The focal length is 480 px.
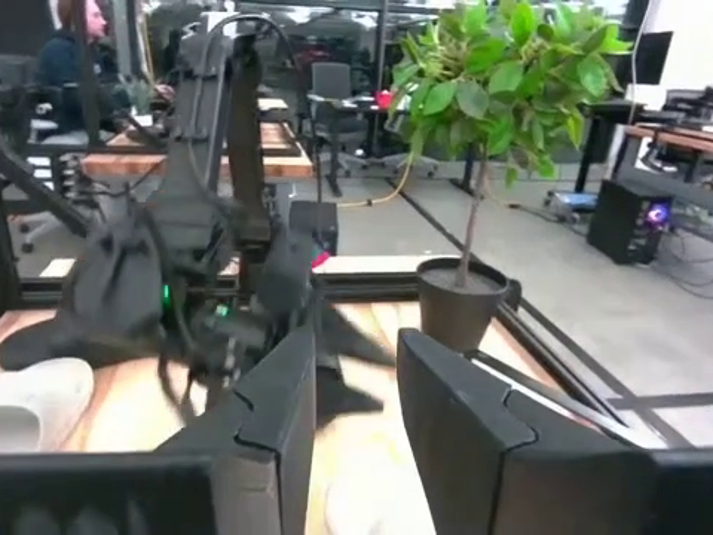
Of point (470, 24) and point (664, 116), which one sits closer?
point (470, 24)

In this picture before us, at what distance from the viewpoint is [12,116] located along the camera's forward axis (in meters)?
1.590

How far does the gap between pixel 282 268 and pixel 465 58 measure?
0.296 metres

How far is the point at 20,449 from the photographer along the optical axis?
40.4 centimetres

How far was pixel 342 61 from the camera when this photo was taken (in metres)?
4.622

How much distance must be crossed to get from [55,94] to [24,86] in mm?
163

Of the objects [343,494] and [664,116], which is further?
[664,116]

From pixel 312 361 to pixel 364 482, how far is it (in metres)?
0.399

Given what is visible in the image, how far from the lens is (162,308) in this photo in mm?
293

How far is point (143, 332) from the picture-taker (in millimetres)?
289

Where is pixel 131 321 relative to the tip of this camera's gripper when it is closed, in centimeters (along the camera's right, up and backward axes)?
(-13.6, -1.5, -16.9)

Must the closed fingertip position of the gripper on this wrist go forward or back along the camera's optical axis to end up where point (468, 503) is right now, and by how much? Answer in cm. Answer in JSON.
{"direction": "back", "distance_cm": 3.9}

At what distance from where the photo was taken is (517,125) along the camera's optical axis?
19.59 inches

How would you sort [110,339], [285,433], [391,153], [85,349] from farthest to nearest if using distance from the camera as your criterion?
1. [391,153]
2. [85,349]
3. [110,339]
4. [285,433]

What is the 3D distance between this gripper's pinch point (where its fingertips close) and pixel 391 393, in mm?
482

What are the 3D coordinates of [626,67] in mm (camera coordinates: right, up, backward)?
(2014, 1501, -3751)

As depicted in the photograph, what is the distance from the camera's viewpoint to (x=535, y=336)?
68.9 cm

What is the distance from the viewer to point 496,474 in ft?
0.199

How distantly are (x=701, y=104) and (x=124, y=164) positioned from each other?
3708mm

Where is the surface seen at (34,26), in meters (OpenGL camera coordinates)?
(-1.609, 1.209, -2.277)

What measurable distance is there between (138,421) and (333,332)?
0.905ft

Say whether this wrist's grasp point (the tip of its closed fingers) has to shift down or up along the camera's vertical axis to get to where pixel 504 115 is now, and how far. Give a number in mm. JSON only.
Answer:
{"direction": "up", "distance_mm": 166}

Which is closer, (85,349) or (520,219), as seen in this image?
(85,349)

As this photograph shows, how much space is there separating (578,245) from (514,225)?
51.7cm

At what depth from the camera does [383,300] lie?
0.780m

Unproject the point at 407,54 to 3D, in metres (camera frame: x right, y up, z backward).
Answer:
(0.051, 0.218, -0.497)

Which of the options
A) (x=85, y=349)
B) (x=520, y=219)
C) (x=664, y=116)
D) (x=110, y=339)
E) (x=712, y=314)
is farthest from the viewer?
(x=520, y=219)
